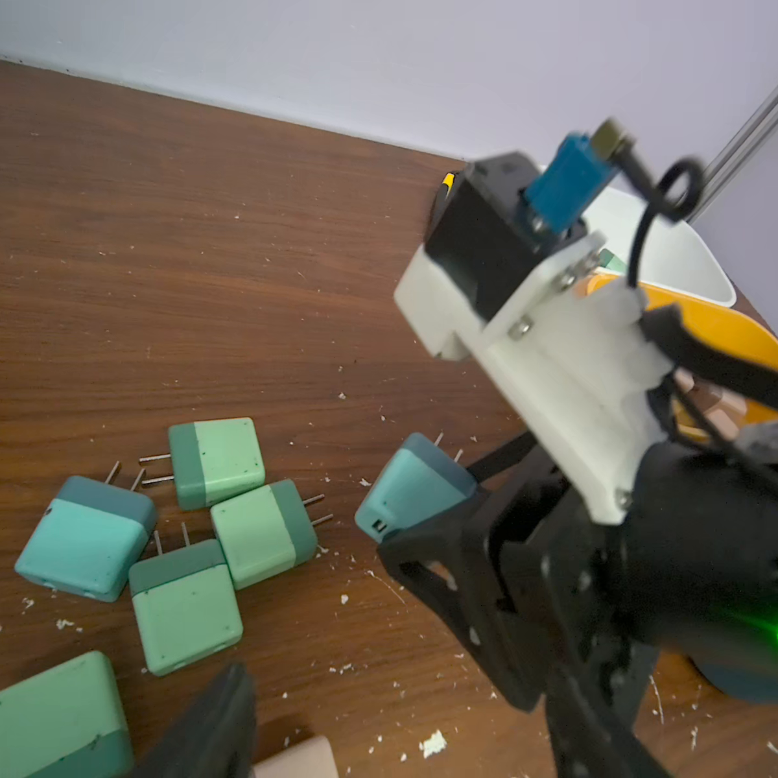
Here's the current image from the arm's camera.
The teal box at <87, 541> — how far ahead of the fingertips along the approach axis?
A. 9.4 cm
B. 5.9 cm
C. 3.7 cm
D. 14.9 cm
=> A
Which direction, left or right, aligns the end effector with the teal box at <87, 541>?
A. left
B. right
=> A
